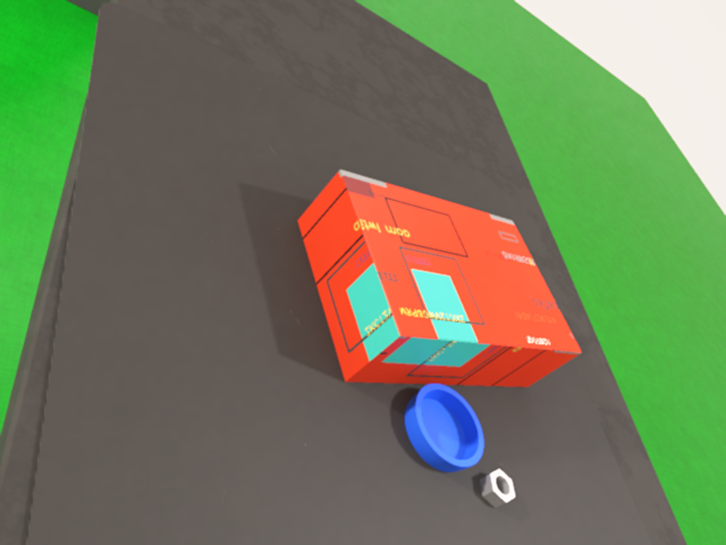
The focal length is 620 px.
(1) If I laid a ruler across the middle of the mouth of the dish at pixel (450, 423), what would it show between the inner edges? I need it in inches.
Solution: 1.9 inches
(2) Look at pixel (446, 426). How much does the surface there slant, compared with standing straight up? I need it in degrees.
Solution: 90 deg
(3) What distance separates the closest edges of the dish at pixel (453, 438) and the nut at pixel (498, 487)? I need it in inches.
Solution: 0.5 inches
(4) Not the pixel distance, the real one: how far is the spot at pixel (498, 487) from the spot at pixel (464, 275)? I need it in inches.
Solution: 5.6 inches
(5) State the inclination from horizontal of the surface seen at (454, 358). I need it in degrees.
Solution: 90 deg
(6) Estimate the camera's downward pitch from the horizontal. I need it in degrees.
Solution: 36 deg
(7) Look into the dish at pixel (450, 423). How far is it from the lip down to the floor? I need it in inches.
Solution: 0.4 inches
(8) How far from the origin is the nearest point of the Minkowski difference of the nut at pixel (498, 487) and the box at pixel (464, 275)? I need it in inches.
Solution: 2.6 inches
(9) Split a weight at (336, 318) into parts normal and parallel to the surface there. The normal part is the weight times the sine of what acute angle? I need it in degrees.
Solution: 0 deg
